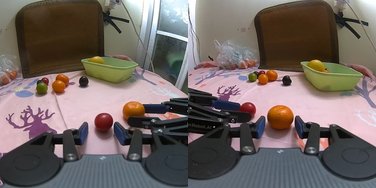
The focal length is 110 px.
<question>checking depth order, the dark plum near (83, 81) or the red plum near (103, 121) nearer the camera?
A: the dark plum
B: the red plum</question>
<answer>B</answer>
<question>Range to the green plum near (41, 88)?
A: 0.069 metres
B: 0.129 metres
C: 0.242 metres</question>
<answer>C</answer>
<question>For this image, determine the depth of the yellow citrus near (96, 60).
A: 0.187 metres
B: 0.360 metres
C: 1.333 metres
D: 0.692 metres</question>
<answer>B</answer>
